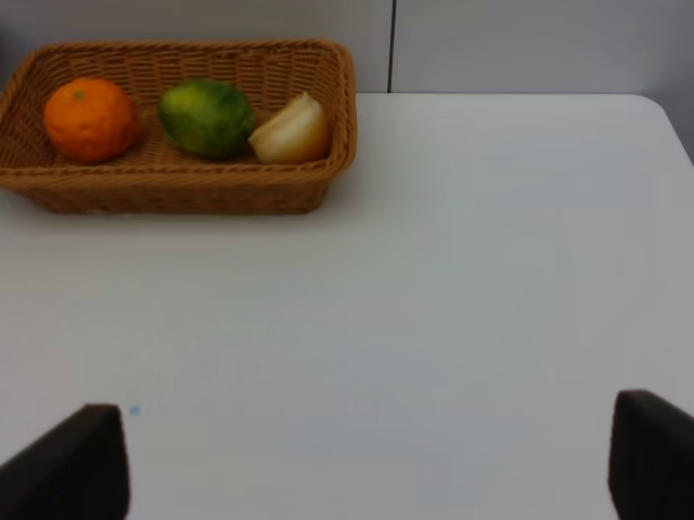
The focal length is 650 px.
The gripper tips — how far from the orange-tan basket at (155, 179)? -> ~40.1 centimeters
